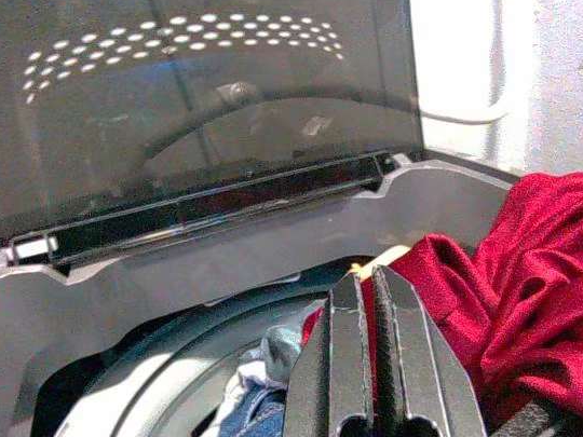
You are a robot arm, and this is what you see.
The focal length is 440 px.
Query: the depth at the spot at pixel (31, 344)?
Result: about 0.326 meters
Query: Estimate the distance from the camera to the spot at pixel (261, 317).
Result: about 0.484 meters
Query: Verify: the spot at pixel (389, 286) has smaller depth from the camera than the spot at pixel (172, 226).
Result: yes
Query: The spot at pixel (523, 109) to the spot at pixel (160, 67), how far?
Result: about 0.622 meters
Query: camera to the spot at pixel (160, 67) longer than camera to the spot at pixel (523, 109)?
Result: no
